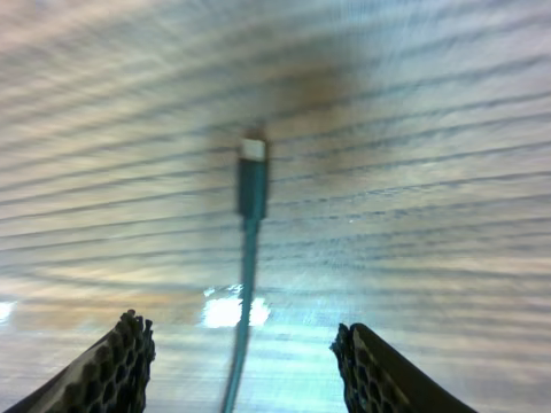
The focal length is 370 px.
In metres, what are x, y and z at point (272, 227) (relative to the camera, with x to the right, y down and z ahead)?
(-0.001, 0.008, 0.140)

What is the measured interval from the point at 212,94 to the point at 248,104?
0.013m

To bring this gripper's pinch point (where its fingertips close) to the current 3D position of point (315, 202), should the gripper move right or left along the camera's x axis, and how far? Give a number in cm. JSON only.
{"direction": "right", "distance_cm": 2.0}

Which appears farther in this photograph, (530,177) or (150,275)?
(150,275)

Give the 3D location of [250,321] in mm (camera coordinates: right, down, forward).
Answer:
(-10, 48, 155)

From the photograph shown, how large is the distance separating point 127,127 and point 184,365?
4.21 inches

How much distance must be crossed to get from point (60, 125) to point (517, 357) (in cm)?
19.6

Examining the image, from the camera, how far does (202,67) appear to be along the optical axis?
122 millimetres

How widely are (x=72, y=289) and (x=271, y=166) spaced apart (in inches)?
4.07

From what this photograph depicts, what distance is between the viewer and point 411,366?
0.235 ft

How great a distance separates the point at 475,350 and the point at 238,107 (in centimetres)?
13.1

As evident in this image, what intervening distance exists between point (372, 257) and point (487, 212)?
4.1cm

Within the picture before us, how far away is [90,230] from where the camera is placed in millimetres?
146

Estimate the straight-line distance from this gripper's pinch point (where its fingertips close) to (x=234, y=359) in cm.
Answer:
7.6

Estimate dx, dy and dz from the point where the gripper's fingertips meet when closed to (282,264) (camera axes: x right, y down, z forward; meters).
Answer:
(0.009, -0.012, 0.050)

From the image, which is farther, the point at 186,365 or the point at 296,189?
the point at 186,365

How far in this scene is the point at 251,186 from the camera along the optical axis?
5.24 inches

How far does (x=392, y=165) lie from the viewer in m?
0.129

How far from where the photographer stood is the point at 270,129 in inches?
5.02

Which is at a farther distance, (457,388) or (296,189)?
(457,388)

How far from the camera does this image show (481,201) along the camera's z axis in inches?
5.16

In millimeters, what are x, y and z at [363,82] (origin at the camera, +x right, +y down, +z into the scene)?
(28, -40, 121)

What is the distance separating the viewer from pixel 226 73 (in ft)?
0.401

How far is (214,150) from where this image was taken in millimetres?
131

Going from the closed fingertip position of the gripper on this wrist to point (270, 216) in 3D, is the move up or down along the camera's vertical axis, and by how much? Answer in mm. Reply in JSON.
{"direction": "up", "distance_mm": 31}
